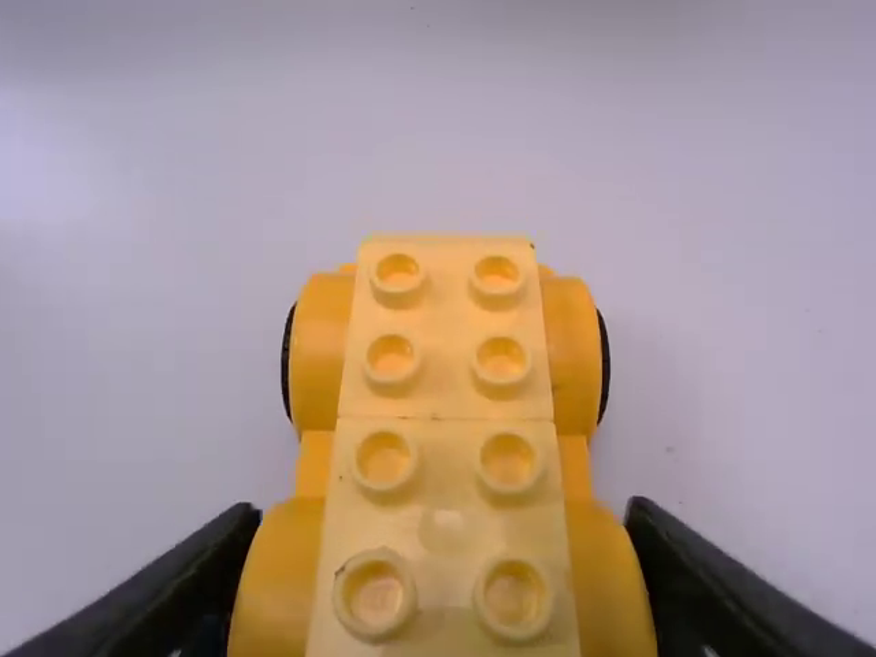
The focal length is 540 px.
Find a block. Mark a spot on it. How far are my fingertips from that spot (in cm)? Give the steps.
Where the fingertips would meet: at (443, 531), depth ≈ 9.5 cm
Block: at (445, 336), depth ≈ 8.5 cm
Ahead = object depth − fingertip depth = 8.5 − 9.5 = -1.0 cm
Right of the fingertips ≈ 0.0 cm
Down from the fingertips ≈ -3.5 cm
Straight-line distance = √(ahead² + right² + down²) = √((-1.0)² + 0.0² + (-3.5)²) = 3.6 cm
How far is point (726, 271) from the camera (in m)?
0.147
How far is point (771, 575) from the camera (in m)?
0.103
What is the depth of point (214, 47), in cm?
21.4
